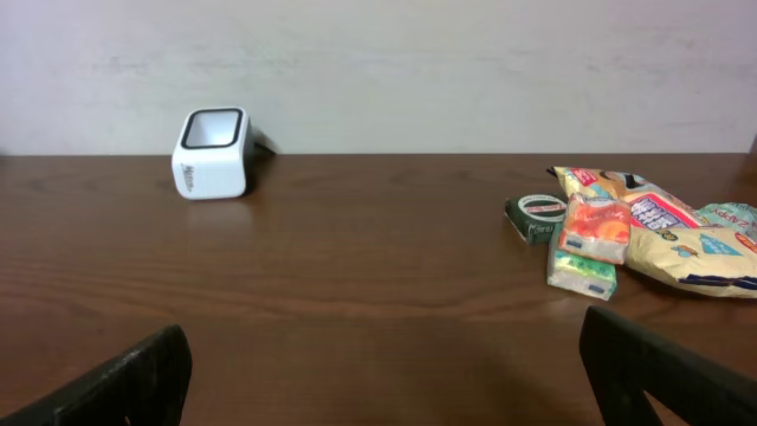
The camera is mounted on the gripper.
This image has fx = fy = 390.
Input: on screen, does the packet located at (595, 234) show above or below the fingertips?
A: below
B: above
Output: B
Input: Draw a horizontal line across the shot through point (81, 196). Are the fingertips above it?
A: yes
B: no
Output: B
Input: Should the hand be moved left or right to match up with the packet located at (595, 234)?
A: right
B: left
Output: A
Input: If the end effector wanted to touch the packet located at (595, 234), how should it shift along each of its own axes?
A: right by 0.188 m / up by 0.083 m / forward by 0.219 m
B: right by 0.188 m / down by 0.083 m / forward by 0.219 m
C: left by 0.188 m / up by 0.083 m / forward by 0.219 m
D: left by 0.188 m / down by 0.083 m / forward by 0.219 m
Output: B
